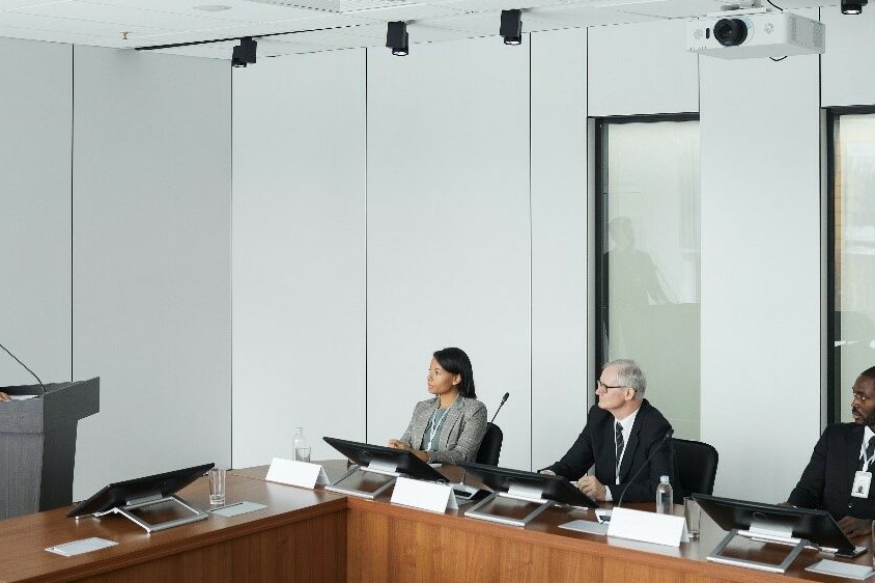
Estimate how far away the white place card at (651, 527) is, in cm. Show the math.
Edge pixels: (608, 521), (685, 533)
True size: about 27.7 cm
Size in pixels = sqrt((685 - 608)^2 + (533 - 521)^2) = 78 px
Focal length: about 1250 px
Depth = focal length * true size / size in pixels = 1250 * 27.7 / 78 = 443.9 cm
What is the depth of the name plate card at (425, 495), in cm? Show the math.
Edge pixels: (391, 490), (454, 500)
True size: about 25.1 cm
Size in pixels = sqrt((454 - 391)^2 + (500 - 490)^2) = 64 px
Depth = focal length * true size / size in pixels = 1250 * 25.1 / 64 = 490.2 cm
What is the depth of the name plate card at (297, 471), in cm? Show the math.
Edge pixels: (266, 473), (328, 482)
True size: about 27.3 cm
Size in pixels = sqrt((328 - 266)^2 + (482 - 473)^2) = 63 px
Depth = focal length * true size / size in pixels = 1250 * 27.3 / 63 = 541.7 cm
